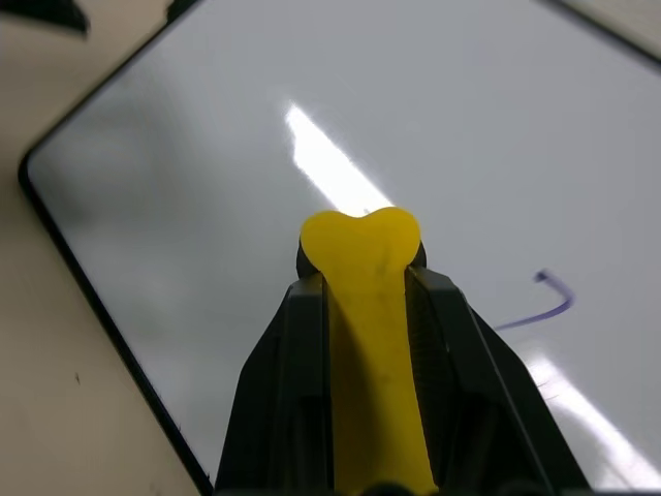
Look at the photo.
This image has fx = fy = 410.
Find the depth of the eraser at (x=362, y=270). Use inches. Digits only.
4
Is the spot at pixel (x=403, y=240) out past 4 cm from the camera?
yes
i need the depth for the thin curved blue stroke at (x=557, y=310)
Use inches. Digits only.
5
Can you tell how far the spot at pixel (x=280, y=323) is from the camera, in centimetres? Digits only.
8
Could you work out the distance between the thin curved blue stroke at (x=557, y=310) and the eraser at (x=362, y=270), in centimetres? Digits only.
7
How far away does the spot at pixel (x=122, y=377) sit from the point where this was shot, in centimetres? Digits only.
15
